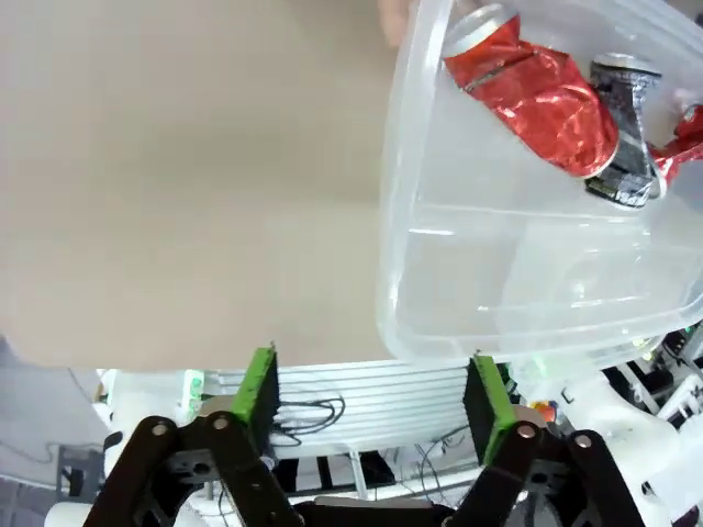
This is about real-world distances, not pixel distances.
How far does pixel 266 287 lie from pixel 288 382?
1.199ft

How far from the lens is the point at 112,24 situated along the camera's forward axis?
0.246 metres

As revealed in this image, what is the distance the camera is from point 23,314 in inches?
15.03

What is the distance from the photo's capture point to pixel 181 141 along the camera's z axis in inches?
12.67

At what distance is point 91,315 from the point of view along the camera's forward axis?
40.5 cm

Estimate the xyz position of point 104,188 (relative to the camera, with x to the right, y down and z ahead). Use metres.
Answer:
(-0.238, -0.078, 0.328)

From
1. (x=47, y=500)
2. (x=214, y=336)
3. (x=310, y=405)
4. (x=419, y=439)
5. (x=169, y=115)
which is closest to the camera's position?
(x=169, y=115)

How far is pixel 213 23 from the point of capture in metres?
0.269

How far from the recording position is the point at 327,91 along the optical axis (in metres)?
0.323

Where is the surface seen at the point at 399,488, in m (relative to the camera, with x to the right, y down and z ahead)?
(0.121, 0.556, 0.904)

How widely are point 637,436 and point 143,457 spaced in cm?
78.7

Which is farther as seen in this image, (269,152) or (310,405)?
(310,405)

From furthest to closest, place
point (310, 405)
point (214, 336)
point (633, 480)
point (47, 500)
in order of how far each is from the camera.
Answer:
point (47, 500) > point (310, 405) > point (633, 480) > point (214, 336)

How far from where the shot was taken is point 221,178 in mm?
350

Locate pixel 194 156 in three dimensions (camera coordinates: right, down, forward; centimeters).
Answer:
(-14.2, -10.2, 33.2)

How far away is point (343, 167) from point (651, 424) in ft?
2.335

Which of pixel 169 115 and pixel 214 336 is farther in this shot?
pixel 214 336

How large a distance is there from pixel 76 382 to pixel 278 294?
185.7cm

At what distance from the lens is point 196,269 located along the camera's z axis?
40.0 cm

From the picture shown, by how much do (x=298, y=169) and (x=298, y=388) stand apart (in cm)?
50.8

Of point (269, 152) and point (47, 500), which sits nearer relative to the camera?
point (269, 152)

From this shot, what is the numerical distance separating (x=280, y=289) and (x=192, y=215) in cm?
12.7

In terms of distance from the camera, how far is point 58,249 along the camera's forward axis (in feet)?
1.146
